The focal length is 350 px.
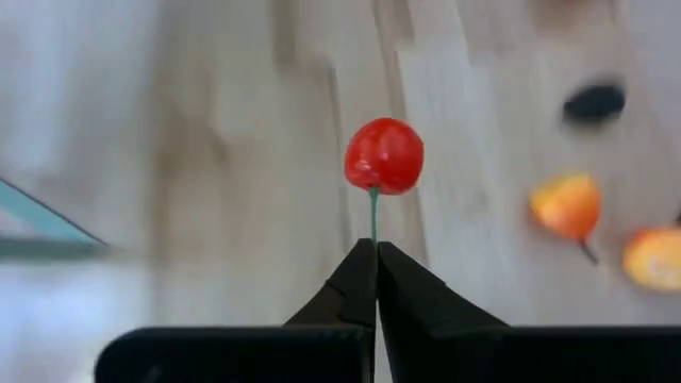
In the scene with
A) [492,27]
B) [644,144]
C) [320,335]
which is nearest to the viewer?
[320,335]

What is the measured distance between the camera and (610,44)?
203mm

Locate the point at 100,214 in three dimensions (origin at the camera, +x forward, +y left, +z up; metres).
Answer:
(0.240, 0.171, -0.014)

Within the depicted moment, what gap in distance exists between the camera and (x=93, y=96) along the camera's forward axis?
0.882 ft

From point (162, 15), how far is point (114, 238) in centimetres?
18.1

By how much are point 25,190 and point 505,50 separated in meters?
0.36

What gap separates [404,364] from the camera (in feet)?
0.24

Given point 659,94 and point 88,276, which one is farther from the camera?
point 88,276

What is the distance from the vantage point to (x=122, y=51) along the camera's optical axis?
0.28 metres

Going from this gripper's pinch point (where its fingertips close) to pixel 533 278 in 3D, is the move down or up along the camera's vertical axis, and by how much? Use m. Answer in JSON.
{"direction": "down", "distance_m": 0.025}

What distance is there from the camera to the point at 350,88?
22.8 cm

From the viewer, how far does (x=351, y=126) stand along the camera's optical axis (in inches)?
8.69

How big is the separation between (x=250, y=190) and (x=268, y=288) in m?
0.06

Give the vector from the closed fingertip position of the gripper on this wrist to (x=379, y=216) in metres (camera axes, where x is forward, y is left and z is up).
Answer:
(0.093, -0.011, 0.006)

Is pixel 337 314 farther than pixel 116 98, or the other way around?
pixel 116 98

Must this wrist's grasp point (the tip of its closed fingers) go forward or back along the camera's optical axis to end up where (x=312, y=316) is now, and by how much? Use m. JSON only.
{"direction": "back", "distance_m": 0.048}

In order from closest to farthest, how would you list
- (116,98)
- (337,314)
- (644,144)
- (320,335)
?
(320,335), (337,314), (644,144), (116,98)

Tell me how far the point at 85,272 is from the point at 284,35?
214 millimetres

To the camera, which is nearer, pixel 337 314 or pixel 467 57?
pixel 337 314

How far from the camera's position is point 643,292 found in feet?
0.55

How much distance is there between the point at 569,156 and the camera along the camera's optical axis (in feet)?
0.63

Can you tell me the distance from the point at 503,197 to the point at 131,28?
0.31m

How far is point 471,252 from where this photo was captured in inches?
7.41

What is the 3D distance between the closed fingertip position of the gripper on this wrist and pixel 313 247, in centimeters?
10.1

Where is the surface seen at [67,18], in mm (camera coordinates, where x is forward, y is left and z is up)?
(296, 240, 153)

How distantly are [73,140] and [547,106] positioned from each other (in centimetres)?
33.2

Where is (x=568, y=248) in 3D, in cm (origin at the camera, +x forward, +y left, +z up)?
(18.0, -11.9, -2.8)
